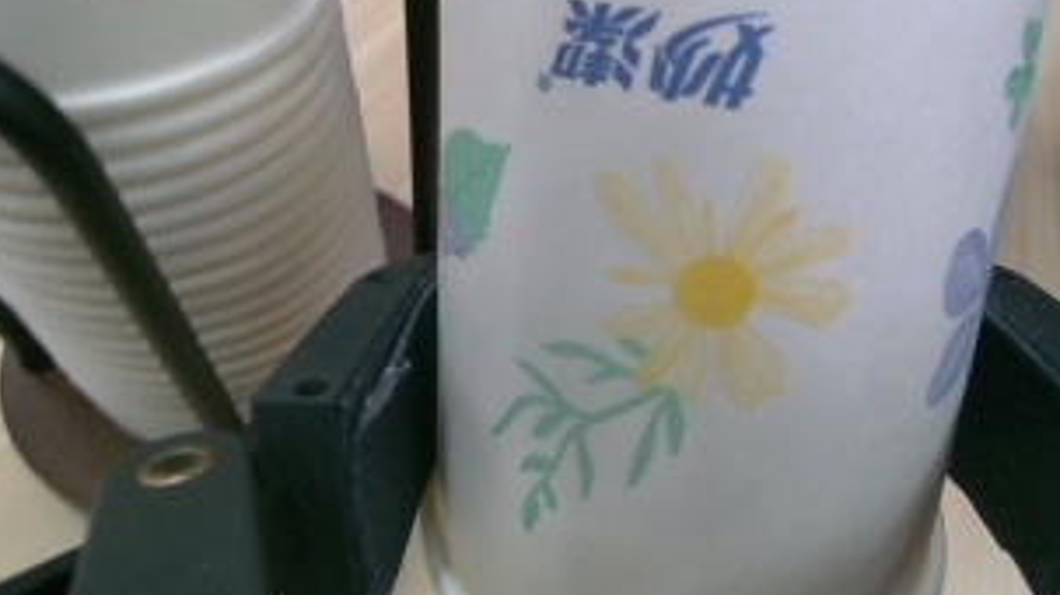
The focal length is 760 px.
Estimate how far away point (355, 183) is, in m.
0.149
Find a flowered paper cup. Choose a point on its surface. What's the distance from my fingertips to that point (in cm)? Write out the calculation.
Where the fingertips would meet: pixel (674, 306), depth ≈ 11.4 cm
Flowered paper cup: pixel (746, 8), depth ≈ 5.0 cm
Forward = object depth - fingertip depth = 5.0 - 11.4 = -6.4 cm
Right of the fingertips ≈ -0.1 cm
Down from the fingertips ≈ -2.4 cm
Total distance = √(forward² + right² + down²) = √((-6.4)² + (-0.1)² + (-2.4)²) = 6.8 cm
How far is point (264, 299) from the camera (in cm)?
13.8
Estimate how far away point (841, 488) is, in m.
0.061
